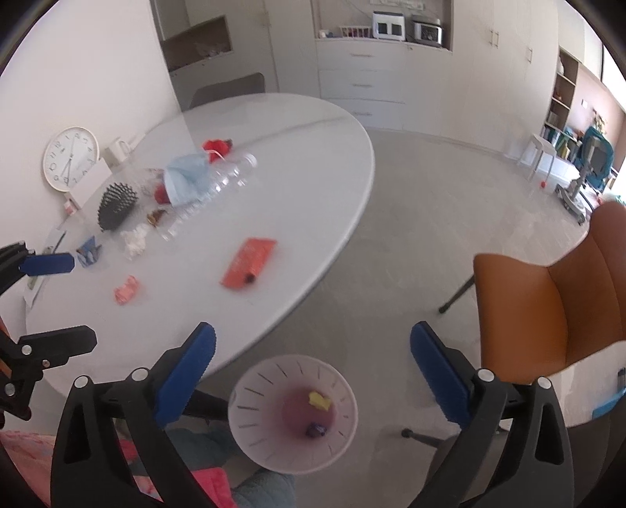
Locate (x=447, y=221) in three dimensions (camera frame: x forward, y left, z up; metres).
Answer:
(1.314, -0.839, 0.220)

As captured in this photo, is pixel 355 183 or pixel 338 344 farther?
pixel 338 344

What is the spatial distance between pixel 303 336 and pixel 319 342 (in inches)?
2.83

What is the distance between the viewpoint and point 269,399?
0.532 meters

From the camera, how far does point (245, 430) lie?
400 millimetres

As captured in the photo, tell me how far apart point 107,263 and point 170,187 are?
211mm

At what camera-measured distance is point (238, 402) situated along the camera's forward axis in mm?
422

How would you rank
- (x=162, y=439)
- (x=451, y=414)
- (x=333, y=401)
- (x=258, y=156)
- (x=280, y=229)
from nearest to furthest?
(x=162, y=439) < (x=451, y=414) < (x=280, y=229) < (x=258, y=156) < (x=333, y=401)

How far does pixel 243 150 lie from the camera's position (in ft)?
1.750

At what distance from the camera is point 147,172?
1.838 feet

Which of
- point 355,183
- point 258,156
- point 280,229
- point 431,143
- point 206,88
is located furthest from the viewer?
point 431,143

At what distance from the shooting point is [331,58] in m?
1.555

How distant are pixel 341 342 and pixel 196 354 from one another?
3.132 ft

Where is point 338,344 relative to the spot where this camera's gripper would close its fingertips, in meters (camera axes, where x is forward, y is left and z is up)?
(0.838, -0.110, -0.333)

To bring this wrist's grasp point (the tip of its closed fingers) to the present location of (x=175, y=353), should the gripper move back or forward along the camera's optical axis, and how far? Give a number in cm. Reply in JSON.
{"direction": "back", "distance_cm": 5.0}

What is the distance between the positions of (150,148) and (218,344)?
0.838 m

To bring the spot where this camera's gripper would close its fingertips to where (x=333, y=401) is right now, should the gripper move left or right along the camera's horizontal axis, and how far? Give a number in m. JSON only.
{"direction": "right", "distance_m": 0.056}

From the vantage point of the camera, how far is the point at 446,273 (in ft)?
3.647

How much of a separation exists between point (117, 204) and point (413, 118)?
2.329 m

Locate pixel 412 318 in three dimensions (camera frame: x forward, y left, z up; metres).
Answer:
(0.999, -0.455, -0.275)

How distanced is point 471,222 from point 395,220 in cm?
53.9

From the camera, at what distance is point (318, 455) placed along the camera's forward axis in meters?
0.378

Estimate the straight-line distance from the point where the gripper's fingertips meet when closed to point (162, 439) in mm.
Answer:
98

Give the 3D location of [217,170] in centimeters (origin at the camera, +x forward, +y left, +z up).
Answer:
(42.6, 18.6, 17.0)

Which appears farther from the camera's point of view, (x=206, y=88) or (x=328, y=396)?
(x=206, y=88)

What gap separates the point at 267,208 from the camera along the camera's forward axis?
1.281ft

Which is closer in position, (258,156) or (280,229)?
(280,229)
